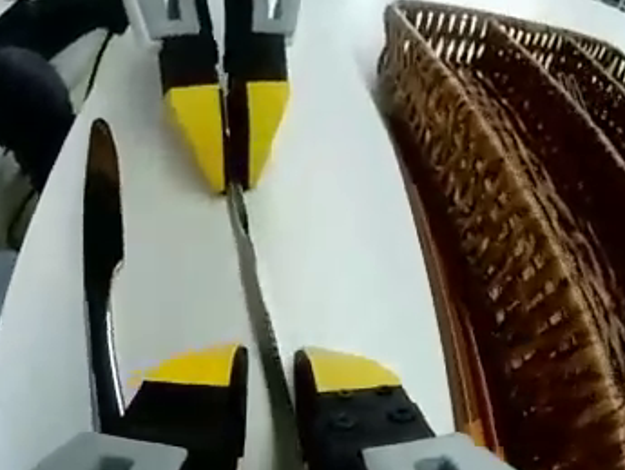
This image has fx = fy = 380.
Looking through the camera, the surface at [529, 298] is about 4 inches away.
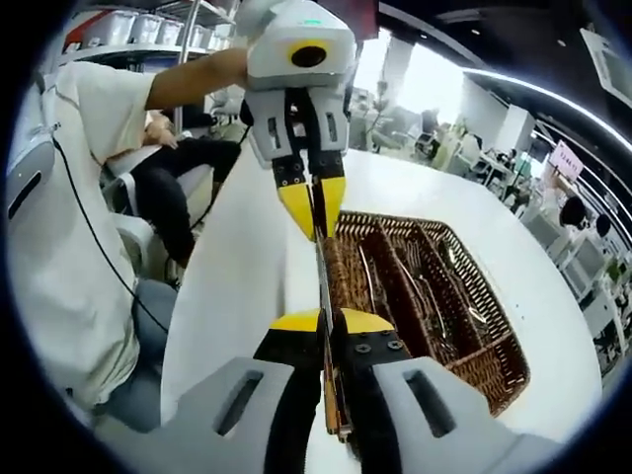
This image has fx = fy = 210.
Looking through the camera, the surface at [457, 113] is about 136 inches away.
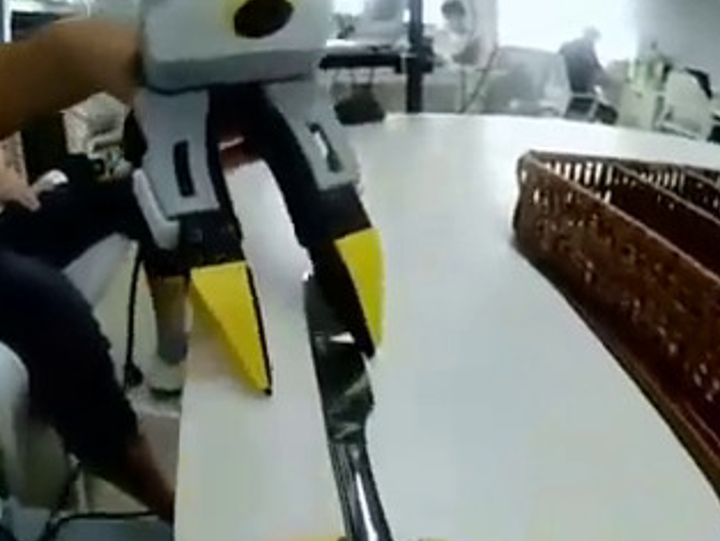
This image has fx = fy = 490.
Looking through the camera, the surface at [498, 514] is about 5 inches away.
